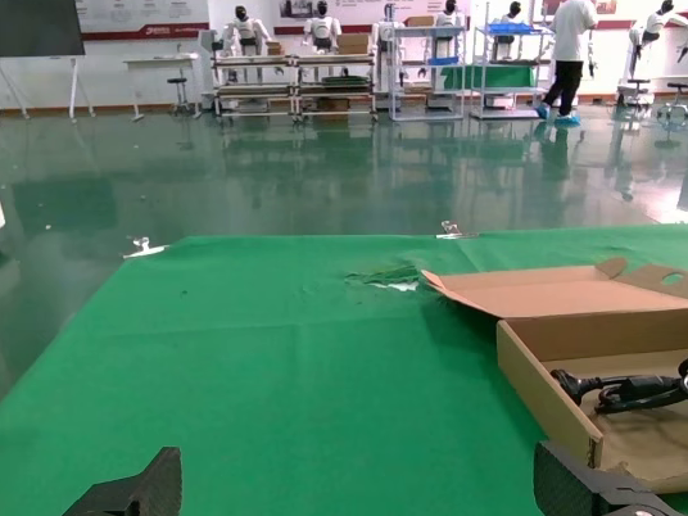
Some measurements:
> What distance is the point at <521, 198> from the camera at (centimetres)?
333.6 cm.
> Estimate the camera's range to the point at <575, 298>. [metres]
0.627 m.
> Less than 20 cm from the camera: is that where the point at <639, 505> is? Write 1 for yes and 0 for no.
1
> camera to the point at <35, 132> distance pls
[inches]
204.7 in.
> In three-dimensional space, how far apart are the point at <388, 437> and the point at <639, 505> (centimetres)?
33.7 cm.
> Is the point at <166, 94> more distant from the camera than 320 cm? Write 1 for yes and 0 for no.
1
